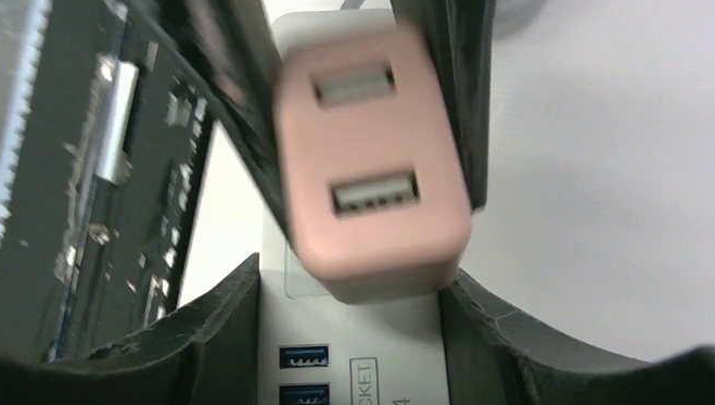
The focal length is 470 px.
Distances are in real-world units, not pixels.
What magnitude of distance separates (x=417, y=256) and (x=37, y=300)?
0.292m

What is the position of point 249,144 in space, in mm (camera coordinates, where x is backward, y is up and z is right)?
(-74, 9, -17)

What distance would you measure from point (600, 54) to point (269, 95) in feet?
0.725

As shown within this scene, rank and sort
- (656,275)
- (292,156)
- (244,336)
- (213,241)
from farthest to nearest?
(213,241) > (656,275) > (244,336) > (292,156)

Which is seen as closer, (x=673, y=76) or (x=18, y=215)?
(x=673, y=76)

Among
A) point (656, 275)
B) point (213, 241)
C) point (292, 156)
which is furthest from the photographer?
point (213, 241)

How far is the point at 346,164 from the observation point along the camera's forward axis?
0.218ft

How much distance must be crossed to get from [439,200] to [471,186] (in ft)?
0.078

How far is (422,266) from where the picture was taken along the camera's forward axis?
0.065 meters

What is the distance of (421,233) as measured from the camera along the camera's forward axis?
0.203 feet

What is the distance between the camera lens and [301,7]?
265mm

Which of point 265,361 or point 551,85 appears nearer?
point 265,361

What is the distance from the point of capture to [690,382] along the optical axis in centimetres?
3.9

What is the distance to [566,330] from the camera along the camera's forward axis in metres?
0.228

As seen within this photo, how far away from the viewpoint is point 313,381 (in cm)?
11.7

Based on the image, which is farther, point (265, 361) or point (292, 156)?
point (265, 361)

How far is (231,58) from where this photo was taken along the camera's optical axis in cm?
6.5

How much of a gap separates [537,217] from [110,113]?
0.248 meters

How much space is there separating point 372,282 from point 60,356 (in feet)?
0.902

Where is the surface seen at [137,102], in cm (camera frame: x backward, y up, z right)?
(-27.6, 5.9, -13.0)

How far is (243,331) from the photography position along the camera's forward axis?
0.109 meters

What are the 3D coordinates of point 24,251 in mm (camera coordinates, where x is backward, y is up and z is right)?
(-277, -29, -199)

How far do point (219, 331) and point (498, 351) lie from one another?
5.1cm
